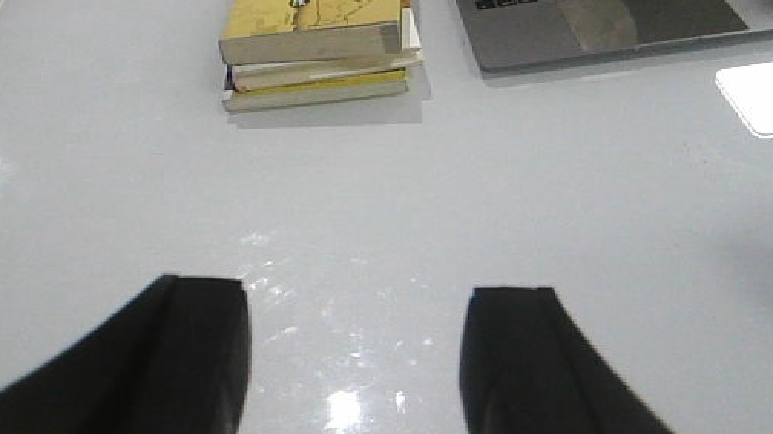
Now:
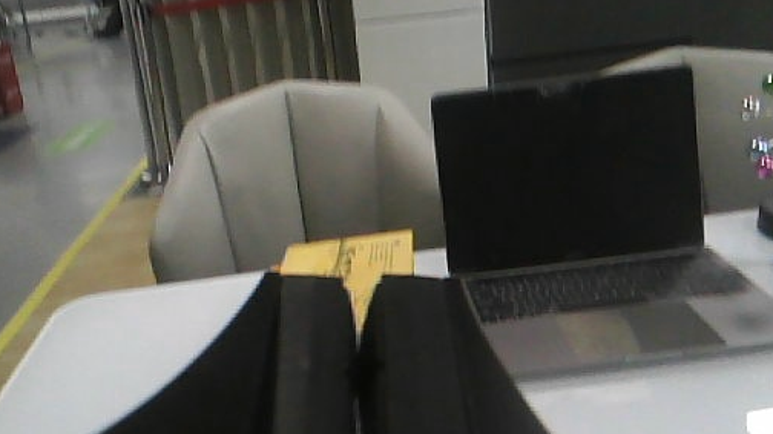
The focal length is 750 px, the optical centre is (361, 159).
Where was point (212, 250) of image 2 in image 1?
out of view
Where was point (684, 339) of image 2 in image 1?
[701, 25]
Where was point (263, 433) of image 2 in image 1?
on the gripper
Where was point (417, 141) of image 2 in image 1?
out of view
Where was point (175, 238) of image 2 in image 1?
out of view
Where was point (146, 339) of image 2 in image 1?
[106, 27]
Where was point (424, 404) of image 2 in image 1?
on the gripper
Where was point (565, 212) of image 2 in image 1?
out of view
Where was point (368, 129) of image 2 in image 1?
out of view
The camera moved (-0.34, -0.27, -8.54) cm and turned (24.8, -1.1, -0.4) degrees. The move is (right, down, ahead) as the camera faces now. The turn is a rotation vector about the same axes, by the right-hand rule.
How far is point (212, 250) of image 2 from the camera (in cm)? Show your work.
Match in image 1: out of view, so can't triangulate
Depth by eye ≈ 114.7 cm
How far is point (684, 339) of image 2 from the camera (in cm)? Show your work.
Match in image 1: (701, 25)
Lens distortion: small
Corrected for the turn = (701, 25) rotated by (-24.8, 1.1, 0.4) degrees = (725, 358)
Shift in x = 725 - 684 = 41 px
Pixels from centre = 725 - 361 = 364 px
Depth = (focal length · move right - pixels from centre · move ahead) / shift = (750 · (-0.34) - 364 · (-8.54)) / 41 = (-255 - (-3108.56)) / 41 = 2853.56 / 41 = 69.6 cm
